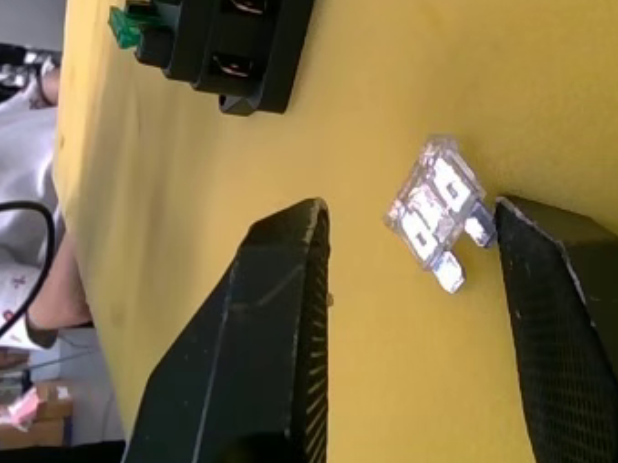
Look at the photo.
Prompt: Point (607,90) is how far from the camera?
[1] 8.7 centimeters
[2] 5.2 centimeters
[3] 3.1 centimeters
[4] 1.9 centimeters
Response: 1

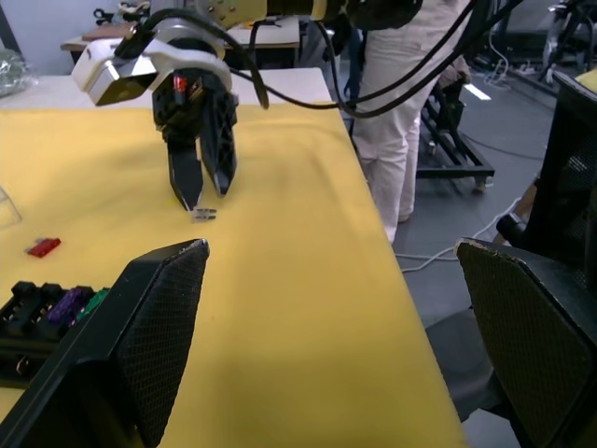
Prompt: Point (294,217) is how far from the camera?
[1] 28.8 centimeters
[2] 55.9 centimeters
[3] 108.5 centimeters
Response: 1

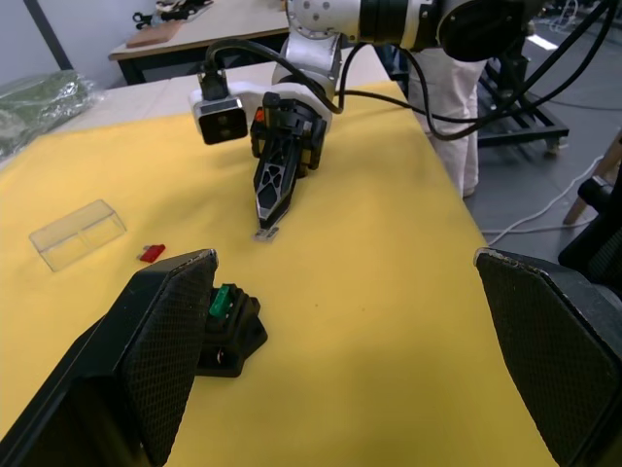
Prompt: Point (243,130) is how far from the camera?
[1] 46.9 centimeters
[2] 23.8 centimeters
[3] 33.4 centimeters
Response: 3

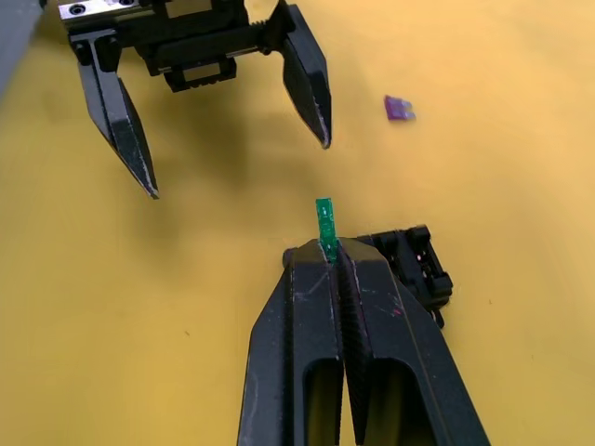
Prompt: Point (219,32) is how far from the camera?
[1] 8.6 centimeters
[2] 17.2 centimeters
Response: 2

